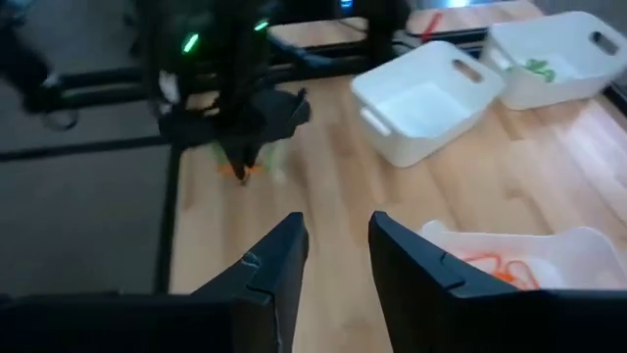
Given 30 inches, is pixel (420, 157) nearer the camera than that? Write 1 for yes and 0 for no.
1
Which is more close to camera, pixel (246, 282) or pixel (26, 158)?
Pixel (246, 282) is nearer the lens.
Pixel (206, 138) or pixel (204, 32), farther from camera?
Pixel (206, 138) is further away.
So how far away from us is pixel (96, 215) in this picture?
That's 50.9 inches.
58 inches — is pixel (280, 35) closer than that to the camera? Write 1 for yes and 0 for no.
1
